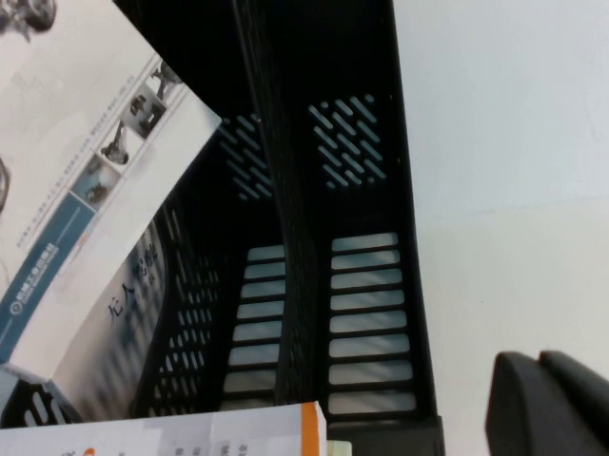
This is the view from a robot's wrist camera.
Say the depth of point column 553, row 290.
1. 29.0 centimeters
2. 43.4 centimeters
2
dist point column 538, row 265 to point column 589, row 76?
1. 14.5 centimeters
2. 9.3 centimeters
1
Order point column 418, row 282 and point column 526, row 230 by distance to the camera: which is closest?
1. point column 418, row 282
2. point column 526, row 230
1
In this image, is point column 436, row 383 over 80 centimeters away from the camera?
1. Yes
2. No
2
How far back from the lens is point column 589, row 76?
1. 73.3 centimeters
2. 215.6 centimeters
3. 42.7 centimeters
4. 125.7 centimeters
3
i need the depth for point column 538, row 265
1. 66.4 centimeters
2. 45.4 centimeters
2
